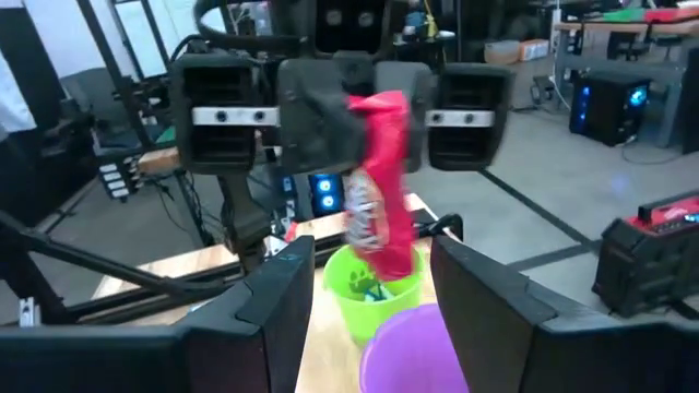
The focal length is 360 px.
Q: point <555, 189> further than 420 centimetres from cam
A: no
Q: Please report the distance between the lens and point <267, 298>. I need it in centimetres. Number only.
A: 6.6
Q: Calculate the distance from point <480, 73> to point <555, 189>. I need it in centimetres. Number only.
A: 255.9
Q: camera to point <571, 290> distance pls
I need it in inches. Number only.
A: 63.1
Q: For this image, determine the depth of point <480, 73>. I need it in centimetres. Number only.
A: 19.6
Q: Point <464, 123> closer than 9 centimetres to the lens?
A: no
